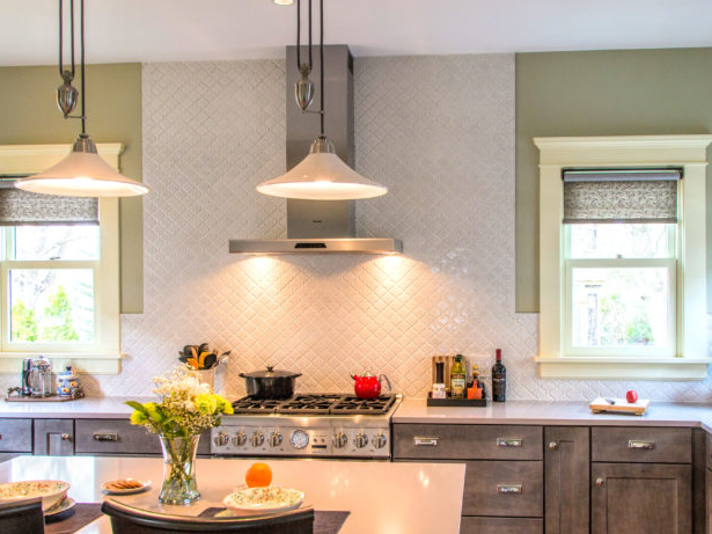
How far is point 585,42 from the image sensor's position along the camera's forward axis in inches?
167

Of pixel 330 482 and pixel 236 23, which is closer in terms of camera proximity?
pixel 330 482

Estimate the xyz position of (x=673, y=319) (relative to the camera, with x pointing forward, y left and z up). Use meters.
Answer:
(4.27, -1.88, -0.31)

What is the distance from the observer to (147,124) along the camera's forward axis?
188 inches

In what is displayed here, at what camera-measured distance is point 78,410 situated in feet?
13.7

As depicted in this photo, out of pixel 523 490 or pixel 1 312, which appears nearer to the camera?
pixel 523 490

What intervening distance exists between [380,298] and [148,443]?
5.09ft

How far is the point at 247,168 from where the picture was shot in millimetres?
4668

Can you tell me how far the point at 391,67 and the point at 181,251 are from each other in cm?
173

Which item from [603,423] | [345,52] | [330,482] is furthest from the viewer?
[345,52]

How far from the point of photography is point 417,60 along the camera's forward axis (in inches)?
179

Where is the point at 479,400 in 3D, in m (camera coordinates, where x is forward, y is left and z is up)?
(4.16, -0.71, -0.76)

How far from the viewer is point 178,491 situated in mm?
2283

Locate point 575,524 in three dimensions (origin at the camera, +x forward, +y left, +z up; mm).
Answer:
(3734, -1143, -1335)

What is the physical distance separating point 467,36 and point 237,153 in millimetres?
1555

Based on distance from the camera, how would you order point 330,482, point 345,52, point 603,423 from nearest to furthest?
point 330,482, point 603,423, point 345,52

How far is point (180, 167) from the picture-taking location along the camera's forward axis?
4740 millimetres

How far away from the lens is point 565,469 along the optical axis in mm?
3744

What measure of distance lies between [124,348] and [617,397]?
3051 mm

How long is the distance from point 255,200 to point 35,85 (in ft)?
5.33

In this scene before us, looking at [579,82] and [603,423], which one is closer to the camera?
[603,423]

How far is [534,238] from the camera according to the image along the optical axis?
4393 millimetres

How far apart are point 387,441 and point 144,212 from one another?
7.06 feet
